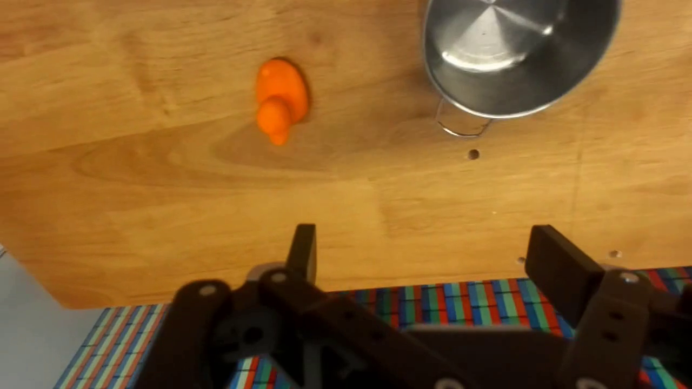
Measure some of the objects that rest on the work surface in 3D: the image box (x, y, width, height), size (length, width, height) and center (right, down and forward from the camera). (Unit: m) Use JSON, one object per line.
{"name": "orange toy", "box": [256, 59, 53, 86], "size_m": [0.045, 0.032, 0.051], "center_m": [-0.045, -0.070, 0.279]}

